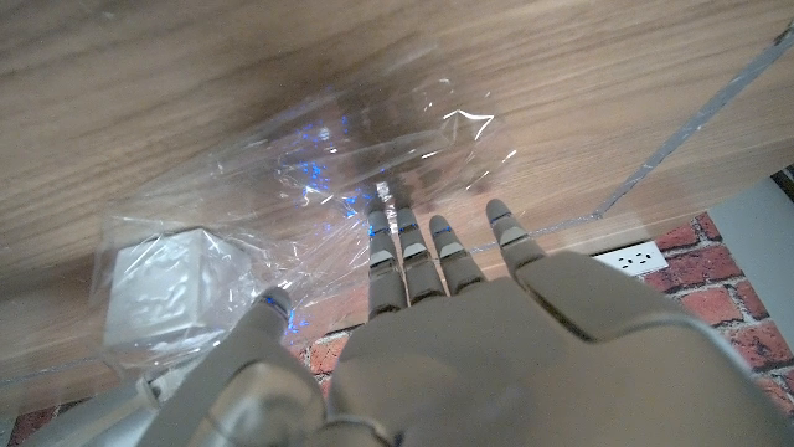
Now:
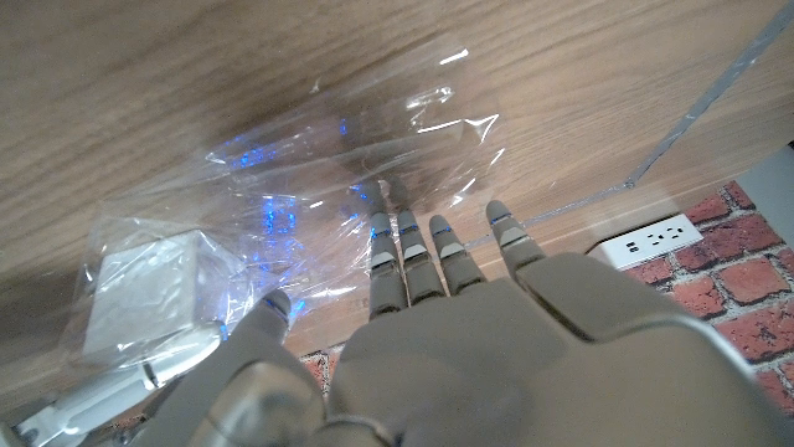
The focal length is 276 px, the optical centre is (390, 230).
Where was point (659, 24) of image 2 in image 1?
[607, 99]
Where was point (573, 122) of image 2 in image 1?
[538, 166]
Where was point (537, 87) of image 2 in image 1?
[502, 140]
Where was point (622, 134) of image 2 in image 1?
[585, 177]
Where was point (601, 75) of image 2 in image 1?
[559, 133]
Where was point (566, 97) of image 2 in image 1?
[529, 148]
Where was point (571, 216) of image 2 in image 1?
[543, 238]
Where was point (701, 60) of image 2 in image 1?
[651, 125]
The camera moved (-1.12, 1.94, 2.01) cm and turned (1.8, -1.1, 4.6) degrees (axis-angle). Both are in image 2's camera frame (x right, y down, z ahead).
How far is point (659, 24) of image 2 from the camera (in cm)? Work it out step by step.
Match in image 1: (607, 99)
Lens distortion: small, but non-square pixels can throw off triangulation
Depth ≈ 13.3 cm
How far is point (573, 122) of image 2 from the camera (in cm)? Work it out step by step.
Match in image 1: (538, 166)
Lens distortion: small, but non-square pixels can throw off triangulation
Depth ≈ 17.6 cm
